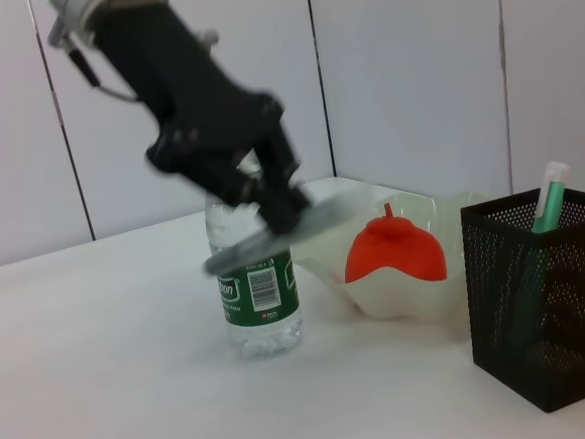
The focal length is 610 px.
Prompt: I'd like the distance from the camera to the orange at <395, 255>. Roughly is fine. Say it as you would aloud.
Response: twenty inches

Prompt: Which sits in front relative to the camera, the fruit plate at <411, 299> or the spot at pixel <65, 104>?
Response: the fruit plate at <411, 299>

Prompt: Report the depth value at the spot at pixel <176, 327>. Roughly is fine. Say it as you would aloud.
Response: twenty-two inches

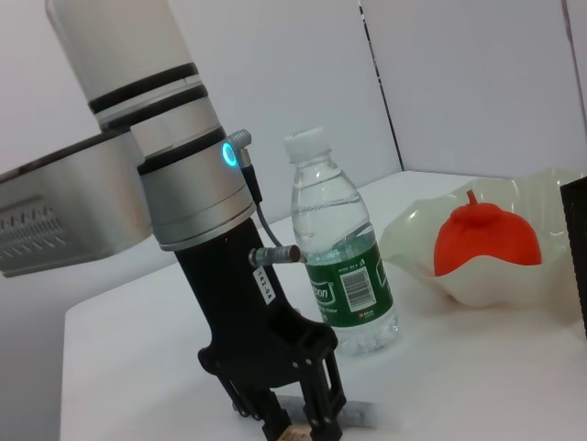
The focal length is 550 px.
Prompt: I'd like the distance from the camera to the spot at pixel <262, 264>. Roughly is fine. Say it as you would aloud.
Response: twelve inches

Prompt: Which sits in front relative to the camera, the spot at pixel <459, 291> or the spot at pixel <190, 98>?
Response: the spot at pixel <190, 98>

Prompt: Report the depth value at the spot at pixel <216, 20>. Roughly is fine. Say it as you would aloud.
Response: thirty-four inches

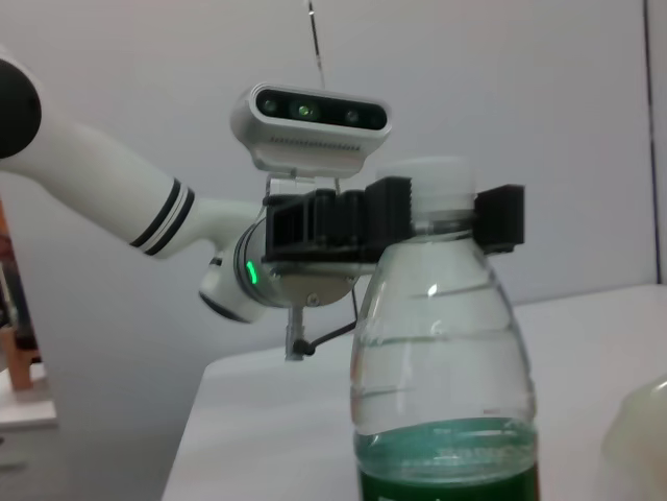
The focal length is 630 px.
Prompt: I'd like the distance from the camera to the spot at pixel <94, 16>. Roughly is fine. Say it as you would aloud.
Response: twenty-nine inches

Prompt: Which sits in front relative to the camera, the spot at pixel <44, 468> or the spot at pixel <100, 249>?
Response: the spot at pixel <100, 249>

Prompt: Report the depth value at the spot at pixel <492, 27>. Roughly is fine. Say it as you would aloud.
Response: thirty-one inches

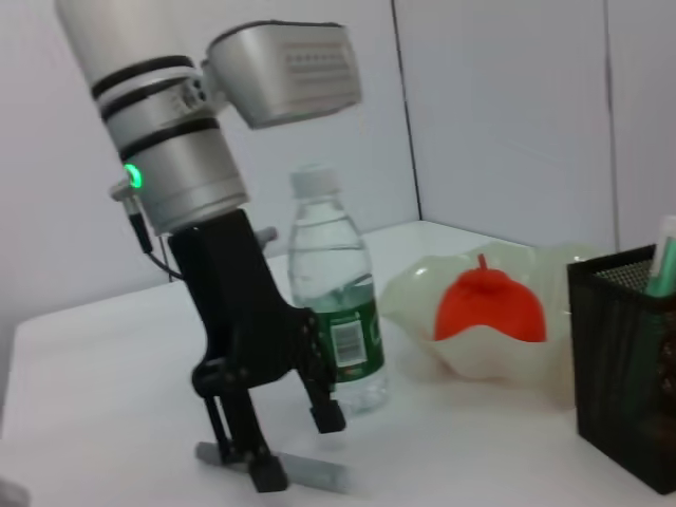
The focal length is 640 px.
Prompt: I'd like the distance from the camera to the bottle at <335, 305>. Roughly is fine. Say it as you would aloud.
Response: seventeen inches

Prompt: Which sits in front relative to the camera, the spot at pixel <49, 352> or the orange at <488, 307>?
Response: the orange at <488, 307>

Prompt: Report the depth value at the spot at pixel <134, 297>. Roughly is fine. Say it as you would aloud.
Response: thirty-three inches

